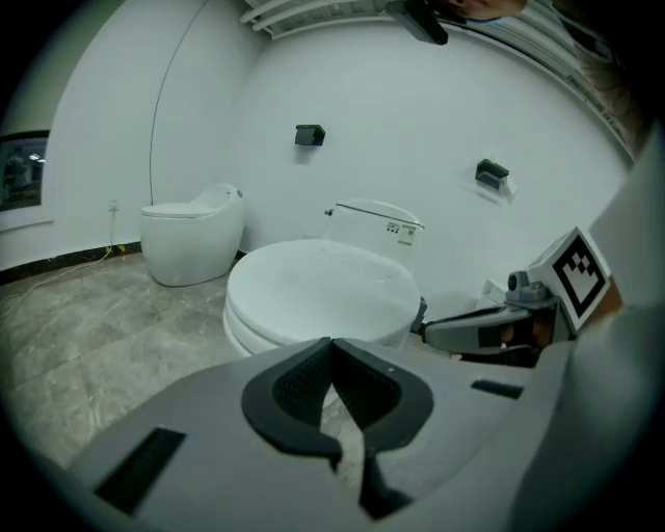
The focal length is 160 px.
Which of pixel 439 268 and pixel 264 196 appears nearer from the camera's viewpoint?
pixel 439 268

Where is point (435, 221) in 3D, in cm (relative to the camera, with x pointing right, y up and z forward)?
(58.8, 23.1, 77.3)

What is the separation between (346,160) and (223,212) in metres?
0.817

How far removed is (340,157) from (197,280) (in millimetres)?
1188

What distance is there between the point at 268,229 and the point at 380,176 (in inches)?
34.65

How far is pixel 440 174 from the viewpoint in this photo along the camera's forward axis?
2.337ft

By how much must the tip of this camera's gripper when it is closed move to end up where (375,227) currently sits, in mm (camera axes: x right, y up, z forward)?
(165, 194, 483)

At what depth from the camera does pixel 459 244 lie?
745 millimetres

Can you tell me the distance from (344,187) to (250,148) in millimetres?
959

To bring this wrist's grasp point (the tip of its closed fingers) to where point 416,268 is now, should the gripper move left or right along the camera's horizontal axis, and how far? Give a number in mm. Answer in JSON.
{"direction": "right", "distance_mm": 490}

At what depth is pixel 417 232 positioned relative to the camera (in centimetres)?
52.5

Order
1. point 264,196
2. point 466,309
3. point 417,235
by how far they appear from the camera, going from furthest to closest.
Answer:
point 264,196 → point 466,309 → point 417,235

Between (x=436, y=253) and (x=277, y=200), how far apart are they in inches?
44.07

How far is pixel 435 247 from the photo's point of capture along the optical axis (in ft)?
2.615

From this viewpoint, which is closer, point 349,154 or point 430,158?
point 430,158

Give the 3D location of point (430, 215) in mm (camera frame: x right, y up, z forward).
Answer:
(559, 266, 778)

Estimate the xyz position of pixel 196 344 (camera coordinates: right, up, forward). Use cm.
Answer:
(-53.7, -32.7, 46.9)

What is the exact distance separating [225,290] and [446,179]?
4.791 feet

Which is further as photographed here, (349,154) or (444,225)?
(349,154)

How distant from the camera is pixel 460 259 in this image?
754 mm

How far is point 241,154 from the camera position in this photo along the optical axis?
113.7cm

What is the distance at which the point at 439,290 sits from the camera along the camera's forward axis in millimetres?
825

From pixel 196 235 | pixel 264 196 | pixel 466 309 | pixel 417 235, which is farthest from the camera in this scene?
pixel 264 196

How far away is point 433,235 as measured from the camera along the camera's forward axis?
790mm

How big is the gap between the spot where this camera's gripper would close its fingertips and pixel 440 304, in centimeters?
100.1

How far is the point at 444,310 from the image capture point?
0.828 m

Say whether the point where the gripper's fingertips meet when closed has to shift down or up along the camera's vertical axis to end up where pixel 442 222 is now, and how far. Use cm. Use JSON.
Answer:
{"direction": "up", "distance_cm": 27.9}
